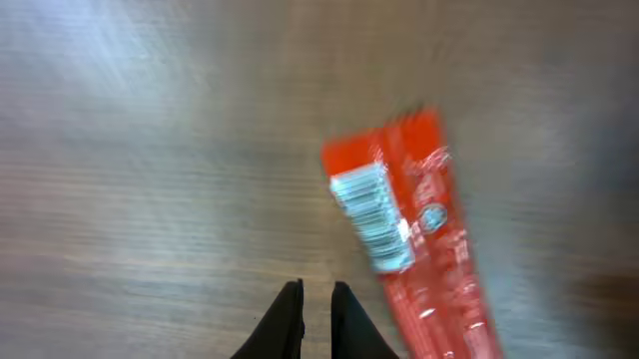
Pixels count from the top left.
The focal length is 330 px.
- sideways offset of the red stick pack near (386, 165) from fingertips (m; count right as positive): +0.02
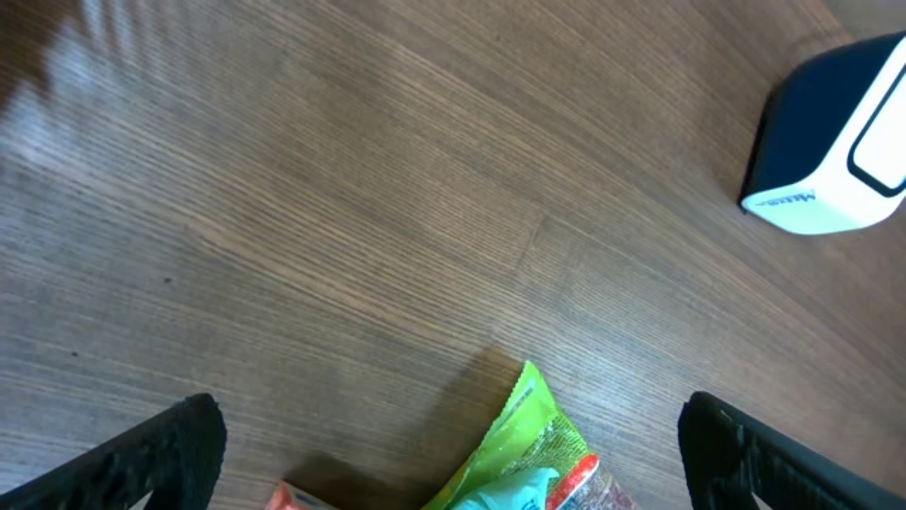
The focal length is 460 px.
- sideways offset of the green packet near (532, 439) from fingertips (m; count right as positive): +0.05
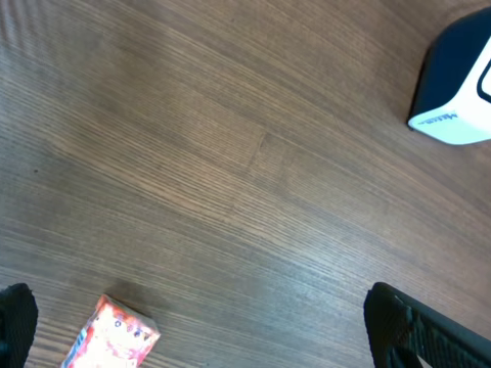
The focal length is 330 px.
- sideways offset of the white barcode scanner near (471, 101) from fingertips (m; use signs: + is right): +0.25
